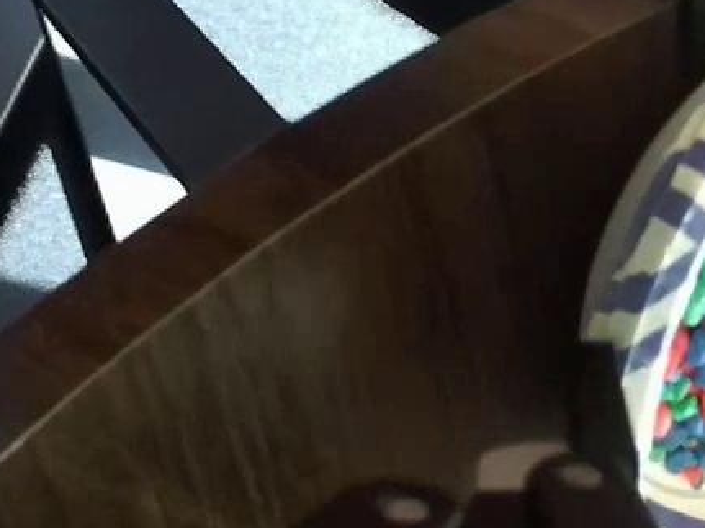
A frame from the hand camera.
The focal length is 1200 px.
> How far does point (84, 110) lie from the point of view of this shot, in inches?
24.3
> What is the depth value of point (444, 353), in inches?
8.1
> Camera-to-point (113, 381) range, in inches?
6.9
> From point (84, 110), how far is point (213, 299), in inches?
18.1
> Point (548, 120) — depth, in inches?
7.8
